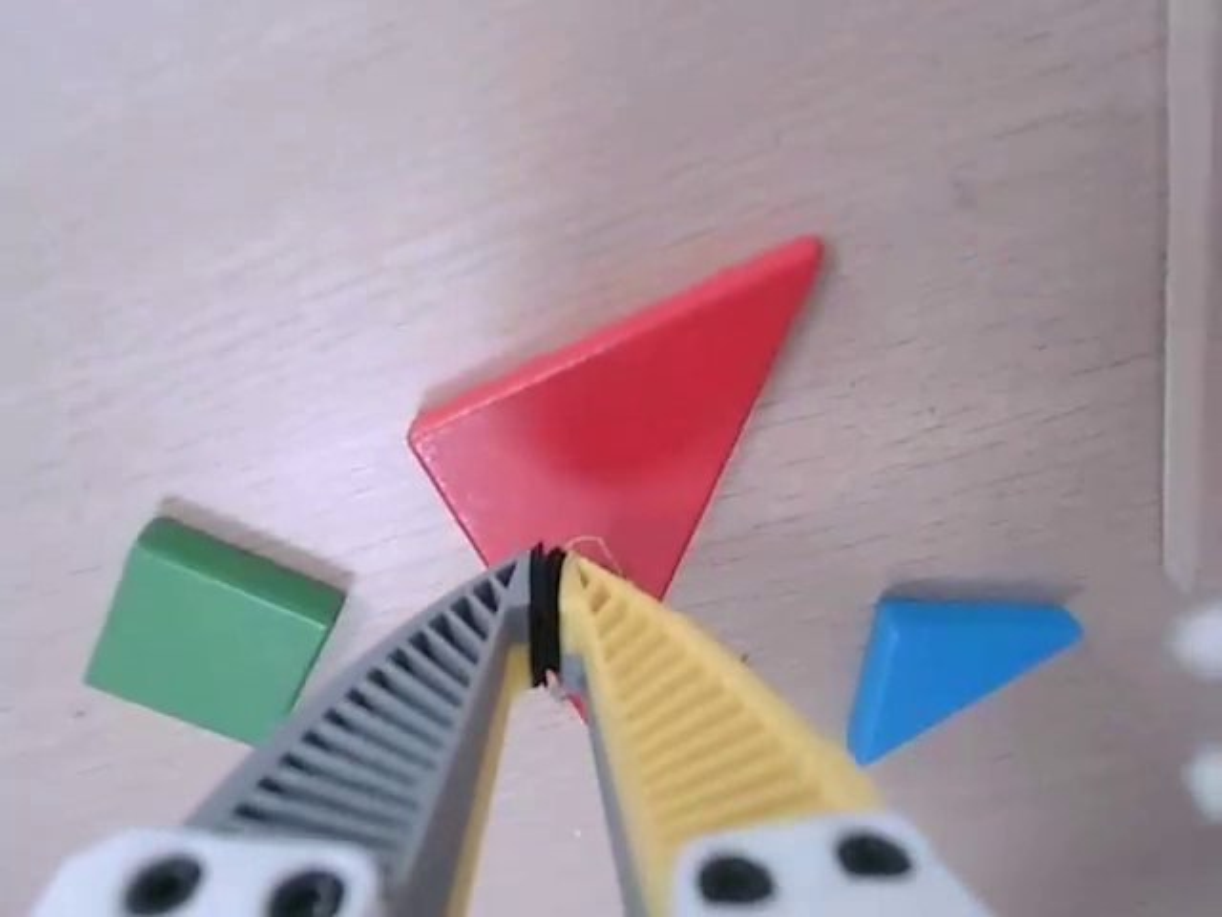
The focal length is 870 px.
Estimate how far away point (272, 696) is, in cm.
15.8
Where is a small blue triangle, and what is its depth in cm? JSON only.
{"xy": [946, 648], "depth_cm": 15.2}
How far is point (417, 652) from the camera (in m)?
0.102
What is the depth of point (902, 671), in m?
0.154
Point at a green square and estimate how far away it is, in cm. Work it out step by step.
Position in the image: (209, 621)
Endpoints: (116, 595), (305, 676)
Size in pixels = sqrt((305 - 116)**2 + (676 - 595)**2) = 206 px
Physical size ~ 3.4 cm
Distance from the camera = focal length * physical size / size in pixels = 870 * 3.4 / 206 = 14.4 cm
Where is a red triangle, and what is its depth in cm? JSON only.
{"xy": [613, 413], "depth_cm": 13.4}
